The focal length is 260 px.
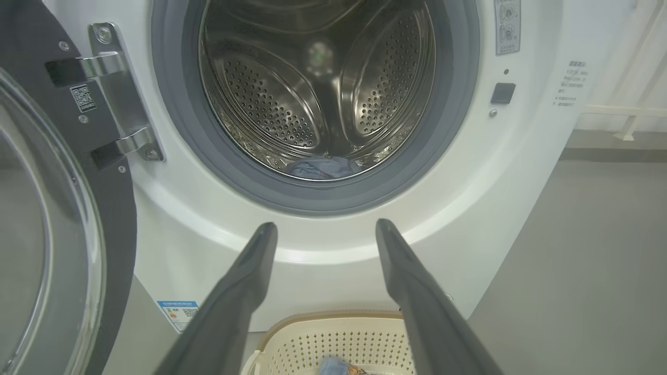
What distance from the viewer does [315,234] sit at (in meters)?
0.357

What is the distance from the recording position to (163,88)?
0.241 m

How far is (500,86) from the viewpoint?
255 millimetres

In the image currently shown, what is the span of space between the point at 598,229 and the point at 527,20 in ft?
2.688

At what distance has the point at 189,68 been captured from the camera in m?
0.236

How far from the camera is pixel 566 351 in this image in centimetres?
44.6

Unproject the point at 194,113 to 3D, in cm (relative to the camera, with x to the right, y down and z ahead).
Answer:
(-13.9, -7.1, 25.5)

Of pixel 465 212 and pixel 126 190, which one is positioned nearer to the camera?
pixel 126 190

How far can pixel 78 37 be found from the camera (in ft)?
0.684

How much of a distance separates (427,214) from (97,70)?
1.231ft

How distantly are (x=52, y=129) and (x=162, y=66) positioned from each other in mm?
100

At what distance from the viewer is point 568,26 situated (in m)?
0.213

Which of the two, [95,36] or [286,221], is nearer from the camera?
[95,36]

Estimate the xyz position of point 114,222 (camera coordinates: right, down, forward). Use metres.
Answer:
(-0.195, 0.034, 0.224)

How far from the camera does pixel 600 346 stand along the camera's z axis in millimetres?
449

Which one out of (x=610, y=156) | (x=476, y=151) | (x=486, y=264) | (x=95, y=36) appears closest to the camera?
(x=95, y=36)

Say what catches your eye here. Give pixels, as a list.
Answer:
- glossy black door (47,235)

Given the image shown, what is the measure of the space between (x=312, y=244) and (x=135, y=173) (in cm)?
23.1
